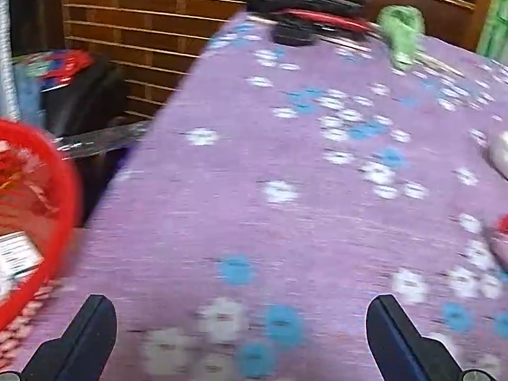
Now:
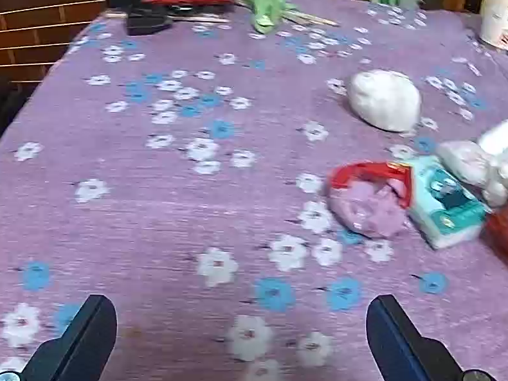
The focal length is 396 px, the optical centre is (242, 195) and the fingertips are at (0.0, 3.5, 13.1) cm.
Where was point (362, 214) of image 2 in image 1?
out of view
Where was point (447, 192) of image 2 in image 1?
out of view
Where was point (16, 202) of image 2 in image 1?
[200, 188]
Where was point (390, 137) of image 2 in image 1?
out of view
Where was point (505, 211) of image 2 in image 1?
out of view
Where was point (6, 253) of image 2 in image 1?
[198, 240]
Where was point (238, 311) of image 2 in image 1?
[432, 329]
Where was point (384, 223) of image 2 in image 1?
out of view
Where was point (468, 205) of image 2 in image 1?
out of view
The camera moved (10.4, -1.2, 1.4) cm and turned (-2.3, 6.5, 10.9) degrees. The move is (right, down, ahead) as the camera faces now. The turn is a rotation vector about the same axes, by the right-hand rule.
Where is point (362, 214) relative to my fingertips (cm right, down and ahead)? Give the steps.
In image 1: out of view, so can't triangulate
Estimated depth ~ 24.0 cm
Right of the camera ~ 7.5 cm
Down from the camera ~ 1.2 cm
Offset = (right, down, depth) - fingertips = (7.5, 1.2, 24.0) - (0.0, 3.5, 13.1) = (7.5, -2.3, 10.9) cm
If I closed now, would that point be between the fingertips? no
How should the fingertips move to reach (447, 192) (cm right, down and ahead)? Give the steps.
In image 1: out of view, so can't triangulate
Estimated depth ~ 25.7 cm
Right of the camera ~ 14.7 cm
Down from the camera ~ -0.2 cm
Offset = (right, down, depth) - fingertips = (14.7, -0.2, 25.7) - (0.0, 3.5, 13.1) = (14.7, -3.7, 12.6) cm
If I closed now, would that point be between the fingertips? no
